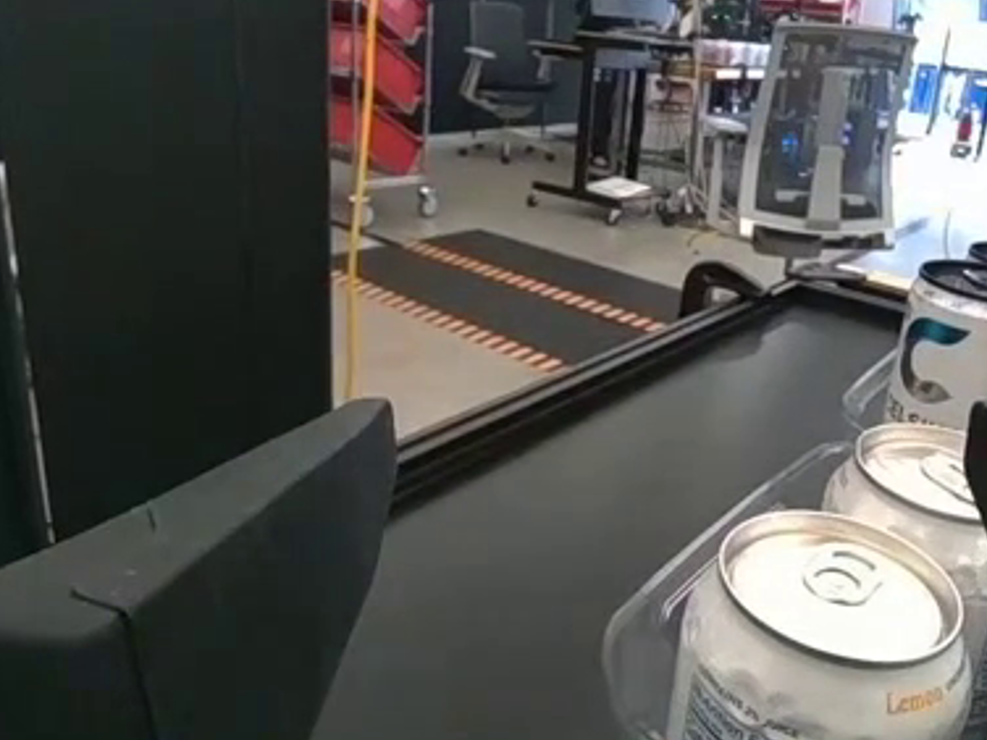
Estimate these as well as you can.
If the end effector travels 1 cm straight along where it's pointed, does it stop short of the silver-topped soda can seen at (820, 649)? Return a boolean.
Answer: True
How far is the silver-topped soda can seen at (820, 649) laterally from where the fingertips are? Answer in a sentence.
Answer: I need to move sideways to line up with the silver-topped soda can seen at (820, 649), and the move is 28 mm right.
